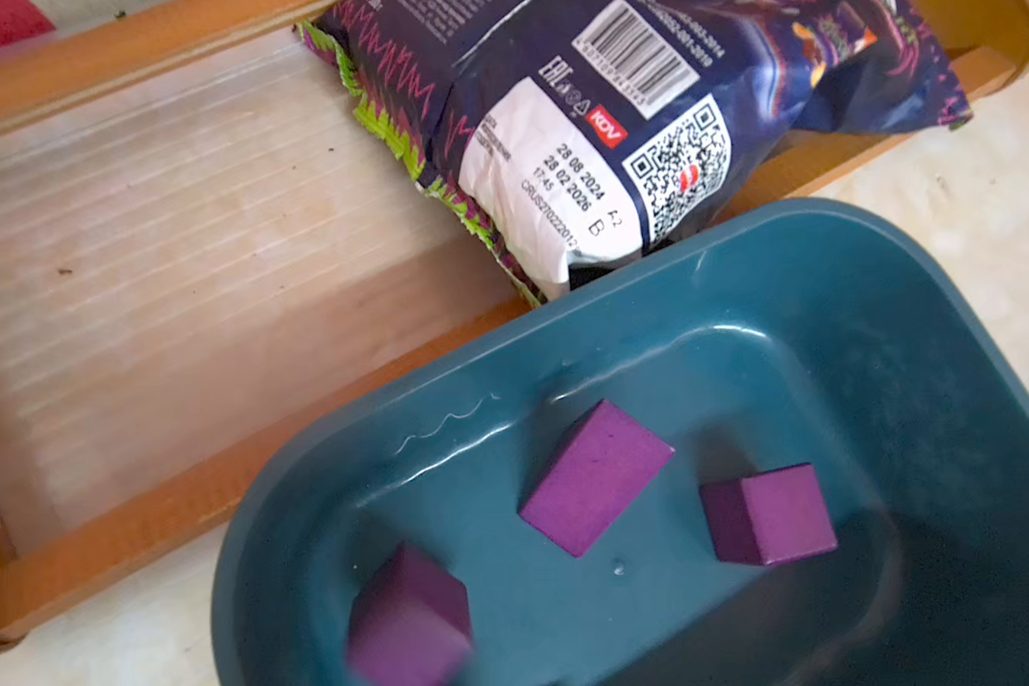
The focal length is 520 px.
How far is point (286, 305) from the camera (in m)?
0.213
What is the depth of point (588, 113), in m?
0.160
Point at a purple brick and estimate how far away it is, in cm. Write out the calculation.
Location: (610, 459)
Edge pixels: (547, 535), (639, 424)
Size in the image = sqrt((639 - 547)^2 + (535 - 424)^2) = 144 px
True size: about 5.4 cm
Distance from the camera = focal length * true size / size in the image = 520 * 5.4 / 144 = 19.5 cm
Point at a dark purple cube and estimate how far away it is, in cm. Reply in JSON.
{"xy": [408, 621], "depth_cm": 16.3}
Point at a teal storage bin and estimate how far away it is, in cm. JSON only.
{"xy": [899, 666], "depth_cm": 18.7}
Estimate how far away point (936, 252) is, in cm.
25.2
